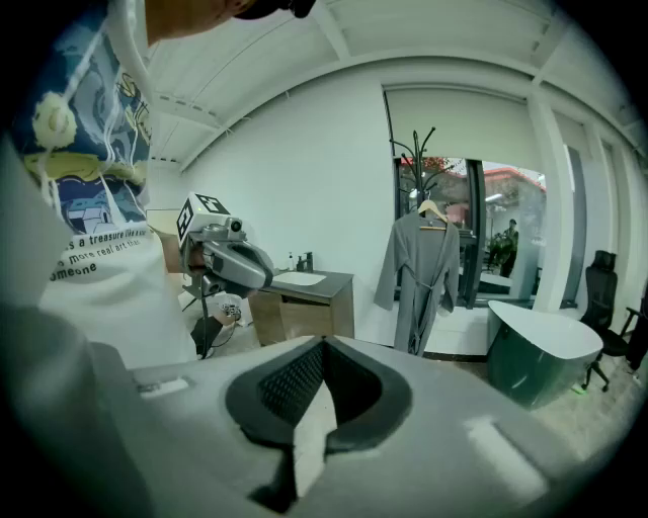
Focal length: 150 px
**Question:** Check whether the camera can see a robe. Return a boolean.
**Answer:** true

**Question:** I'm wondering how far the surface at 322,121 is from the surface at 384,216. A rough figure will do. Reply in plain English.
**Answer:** Somewhere around 41in.

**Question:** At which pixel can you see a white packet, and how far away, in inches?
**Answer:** This image doesn't seem to have a white packet in it.

